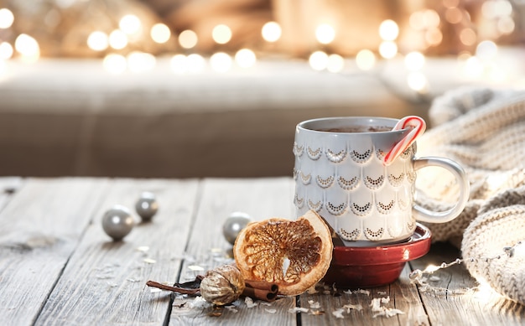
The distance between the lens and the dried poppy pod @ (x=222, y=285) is 68 centimeters.
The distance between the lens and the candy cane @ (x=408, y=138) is 70 centimeters.
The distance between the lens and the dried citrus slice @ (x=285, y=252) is 72 centimeters.
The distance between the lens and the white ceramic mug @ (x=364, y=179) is 71 centimeters.
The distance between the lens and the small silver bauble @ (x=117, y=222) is 85 centimeters.
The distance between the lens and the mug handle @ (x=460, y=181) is 73 centimeters.
